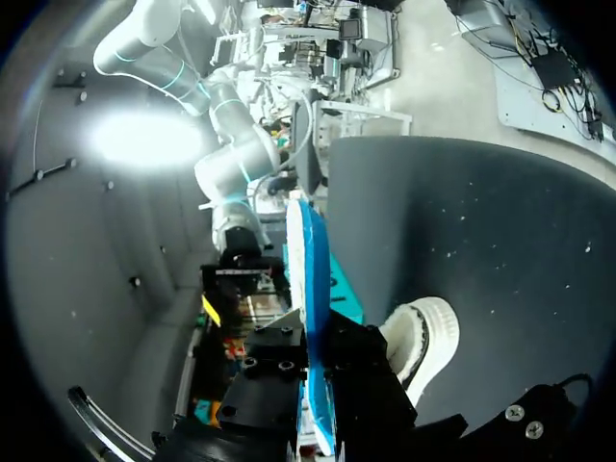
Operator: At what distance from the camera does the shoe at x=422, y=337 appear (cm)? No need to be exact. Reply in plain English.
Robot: The camera is 15 cm from the shoe at x=422, y=337.
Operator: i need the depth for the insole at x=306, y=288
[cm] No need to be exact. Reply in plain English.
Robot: Roughly 9 cm.
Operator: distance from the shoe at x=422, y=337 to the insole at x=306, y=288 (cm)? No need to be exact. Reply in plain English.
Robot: Around 14 cm, point to point.
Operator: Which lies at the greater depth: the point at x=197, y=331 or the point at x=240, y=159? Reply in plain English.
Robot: Farther: the point at x=197, y=331
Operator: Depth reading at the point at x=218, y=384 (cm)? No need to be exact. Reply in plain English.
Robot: 218 cm or so.
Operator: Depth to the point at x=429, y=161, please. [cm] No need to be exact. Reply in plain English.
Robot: Approximately 19 cm.
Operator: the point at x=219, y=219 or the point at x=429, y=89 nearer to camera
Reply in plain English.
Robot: That's the point at x=219, y=219.
